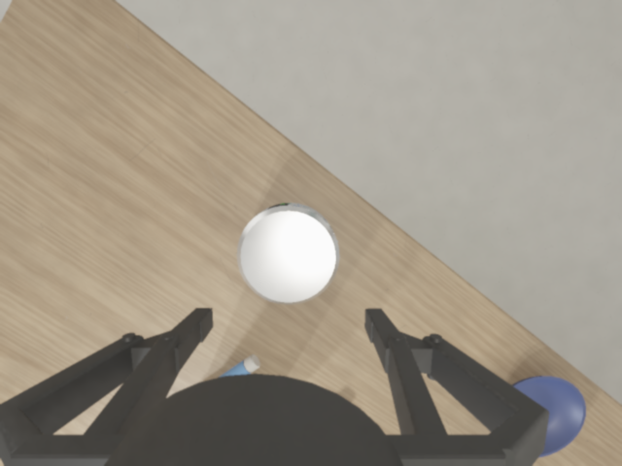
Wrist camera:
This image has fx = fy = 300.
### Depth to the can seen at (288, 253), please. Use centimeters.
24.0 cm

### The bowl seen at (560, 409) vs pixel (232, 183): is the first one nearer the camera?
no

### Please estimate how far the bowl seen at (560, 409) lies from the can seen at (288, 253). Use centimeters.
32.9 cm

### What's the distance to pixel (583, 316) from the camera position? Use centimeters.
109.6 cm

